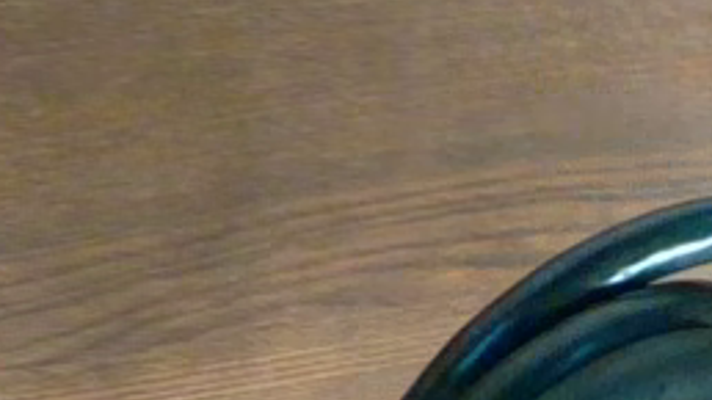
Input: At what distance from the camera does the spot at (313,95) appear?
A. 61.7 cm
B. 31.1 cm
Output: B
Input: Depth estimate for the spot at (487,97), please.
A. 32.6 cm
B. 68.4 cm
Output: A
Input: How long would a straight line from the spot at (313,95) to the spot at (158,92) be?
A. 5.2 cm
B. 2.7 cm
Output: A
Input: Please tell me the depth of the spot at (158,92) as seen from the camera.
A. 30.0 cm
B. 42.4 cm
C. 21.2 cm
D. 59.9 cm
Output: A
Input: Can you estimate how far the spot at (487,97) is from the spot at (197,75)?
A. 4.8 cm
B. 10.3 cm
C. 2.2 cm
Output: B
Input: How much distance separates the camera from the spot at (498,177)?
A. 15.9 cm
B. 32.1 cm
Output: B
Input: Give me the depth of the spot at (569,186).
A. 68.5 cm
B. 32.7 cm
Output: B
